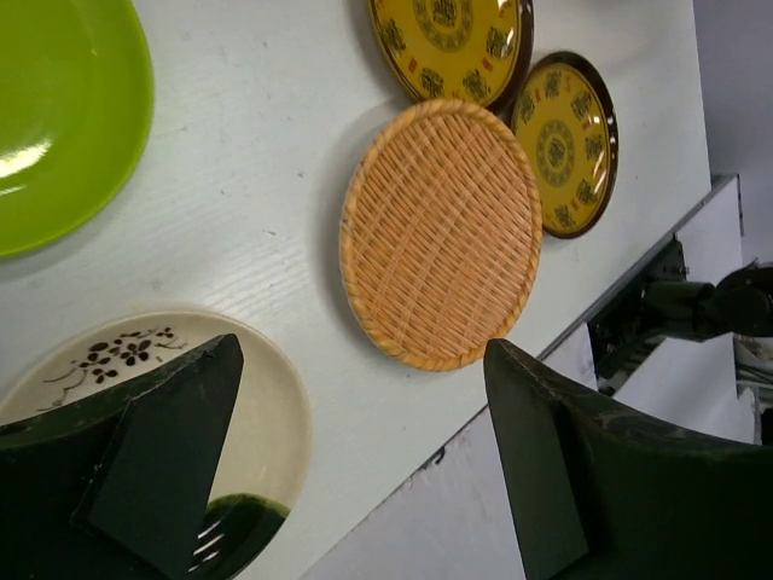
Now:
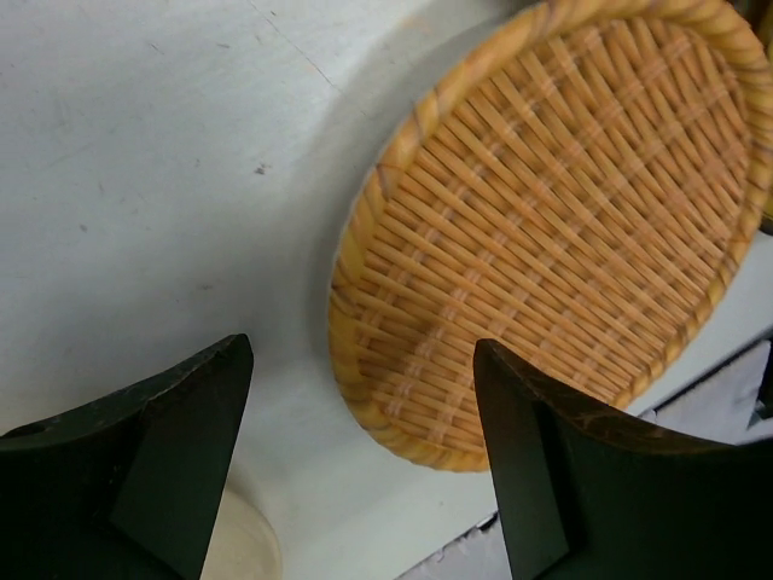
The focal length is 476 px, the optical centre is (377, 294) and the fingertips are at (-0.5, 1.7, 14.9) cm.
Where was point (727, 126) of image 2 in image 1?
[509, 168]
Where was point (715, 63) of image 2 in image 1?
[494, 137]
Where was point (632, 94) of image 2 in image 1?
[462, 149]
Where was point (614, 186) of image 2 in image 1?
[466, 197]
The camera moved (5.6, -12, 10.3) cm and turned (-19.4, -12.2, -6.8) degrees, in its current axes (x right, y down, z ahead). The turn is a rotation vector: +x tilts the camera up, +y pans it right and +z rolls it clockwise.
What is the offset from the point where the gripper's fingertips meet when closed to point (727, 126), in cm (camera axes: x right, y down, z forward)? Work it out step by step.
In image 1: (509, 168)
Lens distortion: small
Without the rotation = (509, 168) rotated by (19.4, 12.2, 6.8) degrees = (693, -25)
Parallax in y = -25 − 126 = -151 px
Pixels from centre = -25 − 294 = -319 px
Depth = (focal length × move down − pixels from centre × move ahead) ÷ parallax = (476 × (-12) − (-319) × 10.3) ÷ (-151) = (-5712 − (-3285.7)) ÷ (-151) = -2426.3 ÷ (-151) = 16.1 cm
Right of the camera ≈ 12.1 cm
Down from the camera ≈ -5.7 cm
From the fingertips = (right, down, depth) − fingertips = (12.1, -5.7, 16.1) − (-0.5, 1.7, 14.9) = (12.6, -7.4, 1.2) cm
Is that point where the fingertips would close? no
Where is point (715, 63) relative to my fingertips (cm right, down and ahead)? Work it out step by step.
In image 1: (494, 137)
Lens distortion: small
Without the rotation = (494, 137) rotated by (19.4, 12.2, 6.8) degrees = (684, -73)
Parallax in y = -73 − 63 = -136 px
Pixels from centre = -73 − 294 = -367 px
Depth = (focal length × move down − pixels from centre × move ahead) ÷ parallax = (476 × (-12) − (-367) × 10.3) ÷ (-136) = (-5712 − (-3780.1)) ÷ (-136) = -1931.9 ÷ (-136) = 14.2 cm
Right of the camera ≈ 10.2 cm
Down from the camera ≈ -7.0 cm
From the fingertips = (right, down, depth) − fingertips = (10.2, -7.0, 14.2) − (-0.5, 1.7, 14.9) = (10.7, -8.7, -0.7) cm
Is that point where the fingertips would close? no
